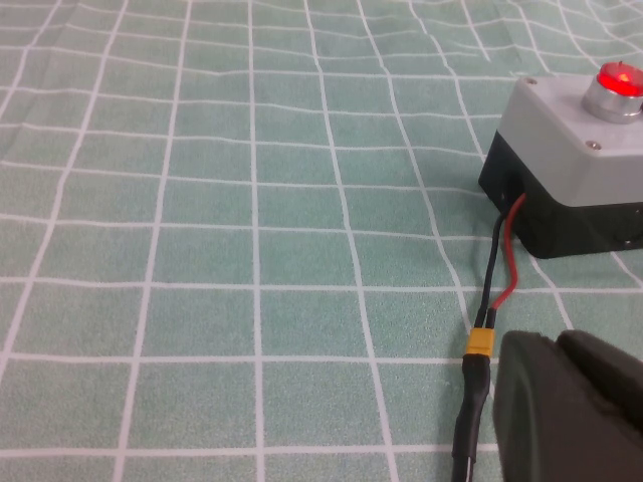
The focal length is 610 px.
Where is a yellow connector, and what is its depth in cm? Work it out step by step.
Pixel: (481, 344)
Edges: (468, 340), (494, 343)
Size in the image = sqrt((494 - 468)^2 + (343 - 340)^2) = 26 px
Real size: about 1.1 cm
Depth = focal length * real size / size in the image = 610 * 1.1 / 26 = 25.8 cm
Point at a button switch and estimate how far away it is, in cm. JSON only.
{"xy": [619, 78], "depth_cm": 28.8}
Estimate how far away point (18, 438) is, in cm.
21.4
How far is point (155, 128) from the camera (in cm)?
36.0
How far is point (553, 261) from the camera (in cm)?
31.3
